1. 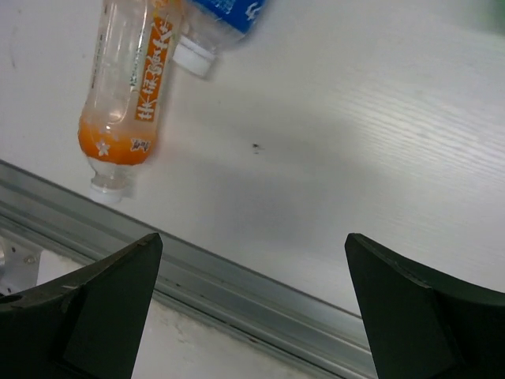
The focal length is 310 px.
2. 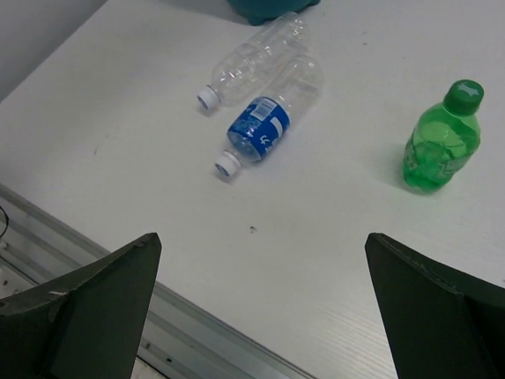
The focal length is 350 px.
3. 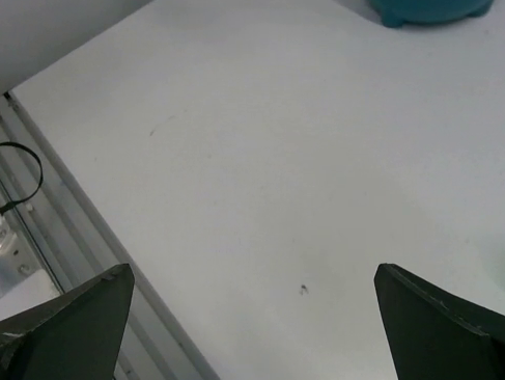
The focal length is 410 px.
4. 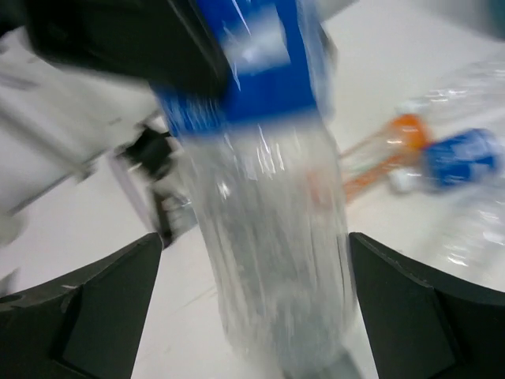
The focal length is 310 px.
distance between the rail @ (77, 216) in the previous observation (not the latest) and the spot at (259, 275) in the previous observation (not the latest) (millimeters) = 246
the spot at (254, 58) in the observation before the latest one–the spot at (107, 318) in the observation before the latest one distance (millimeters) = 530
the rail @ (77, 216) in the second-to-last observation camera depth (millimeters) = 502
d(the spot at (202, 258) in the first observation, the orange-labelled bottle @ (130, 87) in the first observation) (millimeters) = 176
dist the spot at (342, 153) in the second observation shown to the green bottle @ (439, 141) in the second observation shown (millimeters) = 147
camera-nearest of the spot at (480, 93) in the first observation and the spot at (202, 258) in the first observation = spot at (480, 93) in the first observation
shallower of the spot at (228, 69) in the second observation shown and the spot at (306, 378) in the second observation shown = spot at (306, 378) in the second observation shown
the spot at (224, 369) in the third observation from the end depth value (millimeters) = 382
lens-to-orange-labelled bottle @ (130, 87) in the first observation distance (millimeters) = 251
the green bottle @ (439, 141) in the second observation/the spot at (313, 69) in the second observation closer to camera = green bottle @ (439, 141) in the second observation
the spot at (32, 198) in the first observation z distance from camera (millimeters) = 376
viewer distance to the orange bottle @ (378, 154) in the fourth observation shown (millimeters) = 421
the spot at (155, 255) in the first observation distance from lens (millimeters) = 142
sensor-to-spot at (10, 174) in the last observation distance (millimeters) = 801
